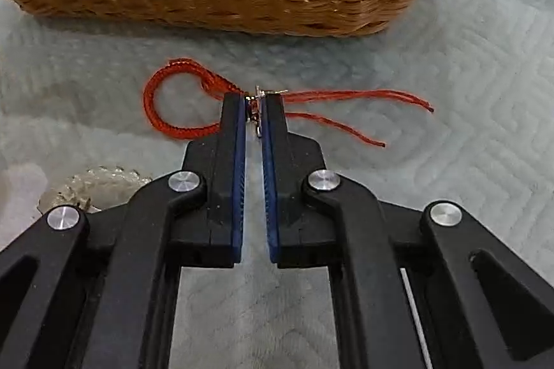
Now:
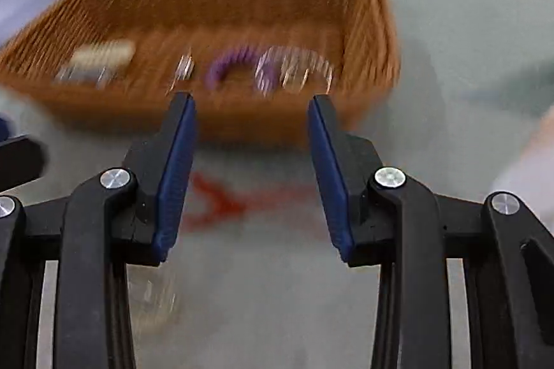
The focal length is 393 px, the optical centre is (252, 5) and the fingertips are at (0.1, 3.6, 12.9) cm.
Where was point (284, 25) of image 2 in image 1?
out of view
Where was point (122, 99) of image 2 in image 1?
out of view
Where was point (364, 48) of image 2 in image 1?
out of view
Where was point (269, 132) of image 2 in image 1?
[298, 8]
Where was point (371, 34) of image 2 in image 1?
out of view
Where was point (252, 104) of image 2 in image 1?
out of view
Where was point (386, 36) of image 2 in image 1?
out of view
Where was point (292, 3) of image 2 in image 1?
out of view
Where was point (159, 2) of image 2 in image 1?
out of view
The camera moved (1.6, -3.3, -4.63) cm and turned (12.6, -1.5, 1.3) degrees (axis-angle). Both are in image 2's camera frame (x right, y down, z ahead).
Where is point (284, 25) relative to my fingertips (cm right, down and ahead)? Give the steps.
Same point in image 1: out of view, so can't triangulate
Estimated depth ≈ 33.7 cm
Right of the camera = (x − centre x) × depth / focal length = (284 − 252) × 33.7 / 393 = 2.7 cm
Down from the camera = (y − centre y) × depth / focal length = (25 − 5) × 33.7 / 393 = 1.7 cm
Offset = (right, down, depth) − fingertips = (2.7, 1.7, 33.7) − (0.1, 3.6, 12.9) = (2.6, -1.9, 20.8) cm
Is that point where the fingertips would close? no
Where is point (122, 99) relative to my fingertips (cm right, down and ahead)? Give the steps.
Same point in image 1: out of view, so can't triangulate
Estimated depth ≈ 20.1 cm
Right of the camera ≈ -7.1 cm
Down from the camera ≈ 5.1 cm
Offset = (right, down, depth) − fingertips = (-7.1, 5.1, 20.1) − (0.1, 3.6, 12.9) = (-7.2, 1.5, 7.2) cm
Is that point where the fingertips would close? no
